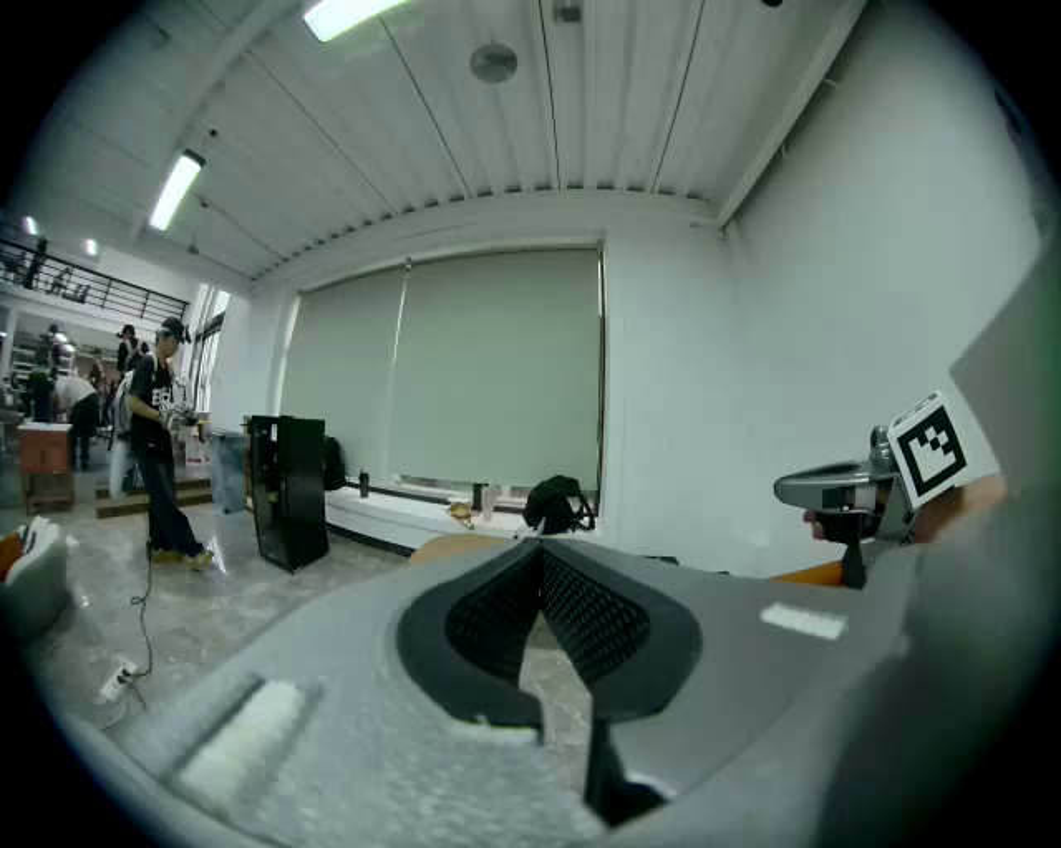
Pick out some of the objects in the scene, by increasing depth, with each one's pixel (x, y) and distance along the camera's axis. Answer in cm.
black backpack: [547, 504], 150.3 cm
green roller blind: [496, 375], 187.1 cm
black backpack: [334, 467], 194.7 cm
green roller blind: [337, 371], 208.7 cm

